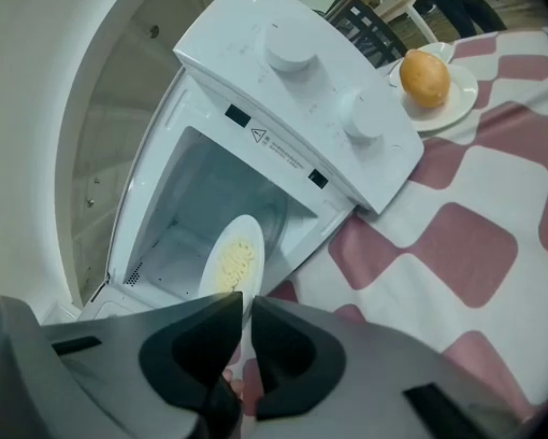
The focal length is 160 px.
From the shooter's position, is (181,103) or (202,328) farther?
(181,103)

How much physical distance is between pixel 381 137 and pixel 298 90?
0.256 feet

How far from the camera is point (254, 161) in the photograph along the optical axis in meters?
0.142

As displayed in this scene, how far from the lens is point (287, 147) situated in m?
0.139

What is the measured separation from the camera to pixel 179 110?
106mm

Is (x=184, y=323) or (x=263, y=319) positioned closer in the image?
(x=184, y=323)

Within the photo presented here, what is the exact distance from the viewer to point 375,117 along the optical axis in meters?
0.100

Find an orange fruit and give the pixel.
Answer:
(427, 81)

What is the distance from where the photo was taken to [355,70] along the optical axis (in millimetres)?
90

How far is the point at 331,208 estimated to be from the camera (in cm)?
17.1

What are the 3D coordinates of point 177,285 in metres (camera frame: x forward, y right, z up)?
(0.267, -0.179, -0.130)

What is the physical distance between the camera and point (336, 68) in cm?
8.8

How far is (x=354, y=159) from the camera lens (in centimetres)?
12.1

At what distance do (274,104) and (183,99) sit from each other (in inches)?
3.13

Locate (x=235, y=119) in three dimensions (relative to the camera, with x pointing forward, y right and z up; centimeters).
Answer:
(12.0, -3.0, 8.4)

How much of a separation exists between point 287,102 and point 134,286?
33.0cm

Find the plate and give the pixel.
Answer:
(233, 251)

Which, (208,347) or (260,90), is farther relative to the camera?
(260,90)

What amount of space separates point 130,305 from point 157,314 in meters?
0.245
